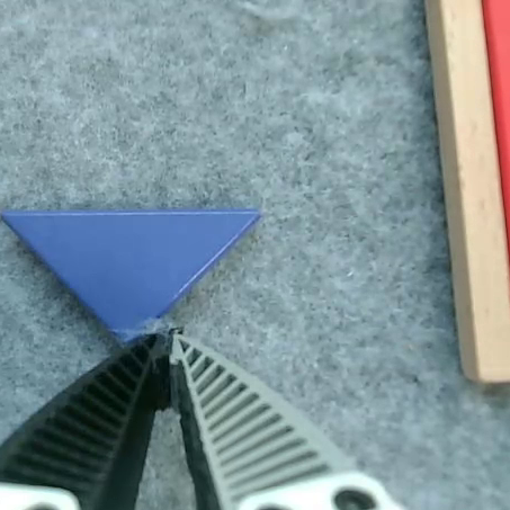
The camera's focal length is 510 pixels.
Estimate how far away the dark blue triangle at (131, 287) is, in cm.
12.4
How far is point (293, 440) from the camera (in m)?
0.087
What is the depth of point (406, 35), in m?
0.126
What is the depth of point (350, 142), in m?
0.126
